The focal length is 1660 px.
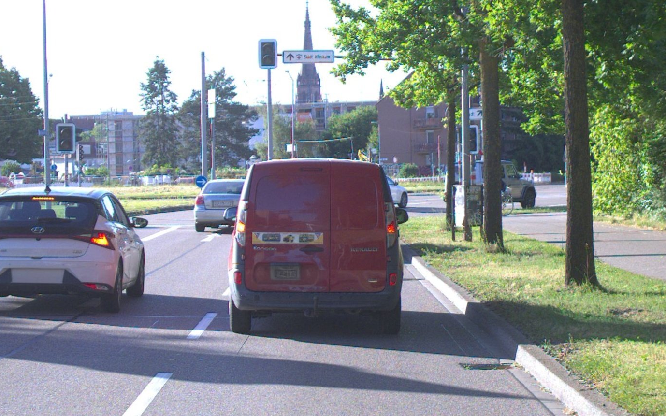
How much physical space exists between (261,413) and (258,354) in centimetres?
383

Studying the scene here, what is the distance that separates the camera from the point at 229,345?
15898 mm

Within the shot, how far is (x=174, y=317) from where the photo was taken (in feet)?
61.6

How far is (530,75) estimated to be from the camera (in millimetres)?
32498

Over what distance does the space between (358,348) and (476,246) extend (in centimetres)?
1778

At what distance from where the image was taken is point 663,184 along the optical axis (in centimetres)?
4063

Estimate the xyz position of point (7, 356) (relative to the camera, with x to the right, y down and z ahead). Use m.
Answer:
(-2.85, 1.29, 14.53)

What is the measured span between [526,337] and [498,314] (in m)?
2.45

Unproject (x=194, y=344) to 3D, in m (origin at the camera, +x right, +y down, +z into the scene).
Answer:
(-1.31, 1.29, 15.71)

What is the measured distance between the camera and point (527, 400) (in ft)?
39.6

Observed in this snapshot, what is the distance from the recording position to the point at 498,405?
38.4ft

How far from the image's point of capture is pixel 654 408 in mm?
10220

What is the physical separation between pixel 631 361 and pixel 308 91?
43909 mm

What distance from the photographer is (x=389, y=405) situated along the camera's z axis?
11699 millimetres

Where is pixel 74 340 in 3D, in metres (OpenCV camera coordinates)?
(-2.51, 1.28, 16.10)

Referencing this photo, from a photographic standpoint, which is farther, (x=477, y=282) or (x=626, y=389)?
(x=477, y=282)

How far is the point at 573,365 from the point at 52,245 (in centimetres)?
718

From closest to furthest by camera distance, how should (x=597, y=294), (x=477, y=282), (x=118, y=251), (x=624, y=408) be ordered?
(x=624, y=408) < (x=118, y=251) < (x=597, y=294) < (x=477, y=282)

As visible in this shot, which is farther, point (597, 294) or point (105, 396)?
point (597, 294)

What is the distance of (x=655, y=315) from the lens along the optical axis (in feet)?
58.7

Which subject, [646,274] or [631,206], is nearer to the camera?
[646,274]

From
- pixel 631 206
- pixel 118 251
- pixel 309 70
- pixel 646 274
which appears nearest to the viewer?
pixel 118 251

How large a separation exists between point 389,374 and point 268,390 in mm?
1554
